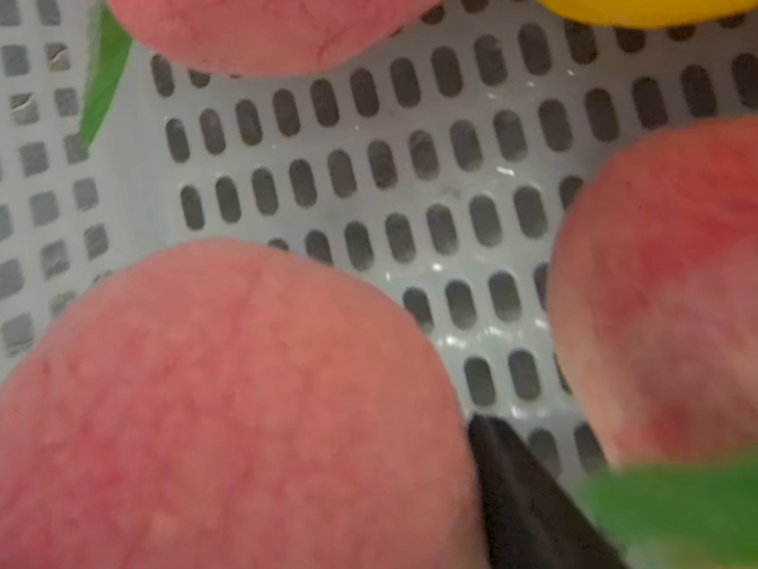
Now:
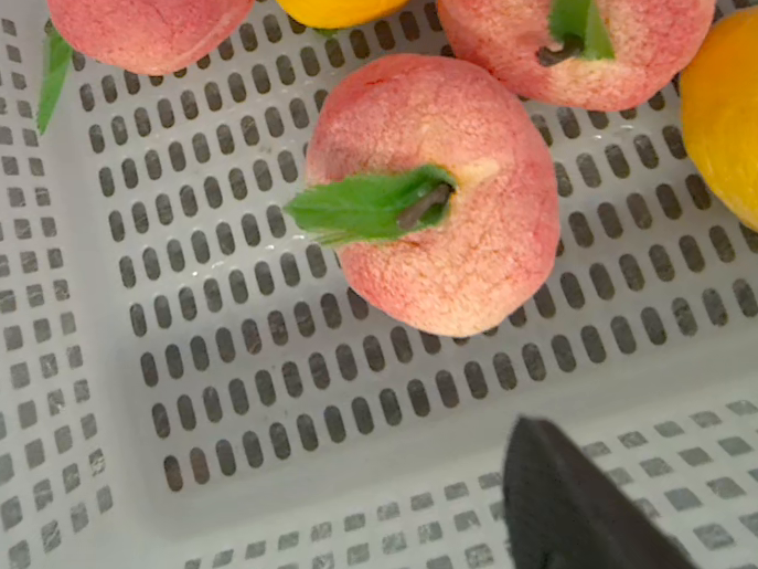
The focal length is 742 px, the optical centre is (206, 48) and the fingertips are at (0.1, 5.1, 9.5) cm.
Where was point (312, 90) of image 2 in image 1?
[538, 105]
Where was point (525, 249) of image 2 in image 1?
out of view
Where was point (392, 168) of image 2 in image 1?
out of view
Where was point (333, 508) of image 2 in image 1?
out of view
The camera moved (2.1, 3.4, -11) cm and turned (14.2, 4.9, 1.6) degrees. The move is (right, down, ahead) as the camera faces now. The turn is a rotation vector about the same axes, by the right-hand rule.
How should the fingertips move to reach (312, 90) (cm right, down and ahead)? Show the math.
Match in image 1: (538, 105)
Lens distortion: small
Corrected for the turn = (538, 105) rotated by (-14.2, -4.9, -1.6) degrees = (482, 283)
Shift in y = 283 - 90 = 193 px
Pixels from centre = 283 - 48 = 235 px
Depth = (focal length * move down - pixels from centre * move ahead) / shift = (742 * 3.4 - 235 * (-11)) / 193 = (2522.8 - (-2585)) / 193 = 5107.8 / 193 = 26.5 cm
Right of the camera = (x - centre x) * depth / focal length = (312 - 206) * 26.5 / 742 = 3.8 cm
Down from the camera = (y - centre y) * depth / focal length = (90 - 48) * 26.5 / 742 = 1.5 cm
Offset = (right, down, depth) - fingertips = (3.8, 1.5, 26.5) - (0.1, 5.1, 9.5) = (3.7, -3.6, 17.0) cm
Between the fingers? no
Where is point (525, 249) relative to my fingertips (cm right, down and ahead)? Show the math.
Match in image 1: out of view, so can't triangulate
Estimated depth ~ 18.9 cm
Right of the camera ~ 8.1 cm
Down from the camera ~ 4.8 cm
Offset = (right, down, depth) - fingertips = (8.1, 4.8, 18.9) - (0.1, 5.1, 9.5) = (8.0, -0.3, 9.4) cm
Between the fingers? no
